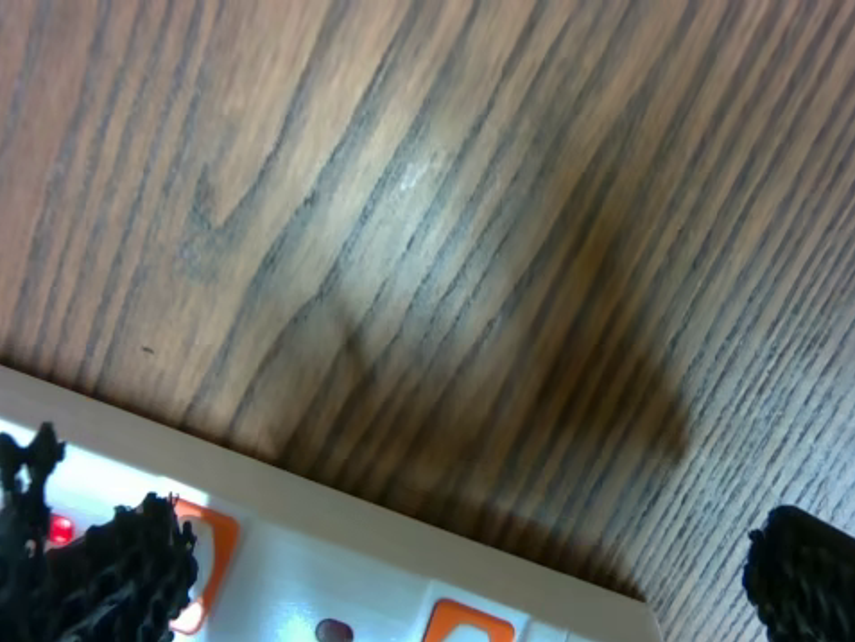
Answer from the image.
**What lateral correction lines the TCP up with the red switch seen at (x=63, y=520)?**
Left 7.6 centimeters.

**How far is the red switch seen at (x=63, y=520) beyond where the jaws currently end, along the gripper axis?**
0.8 centimeters.

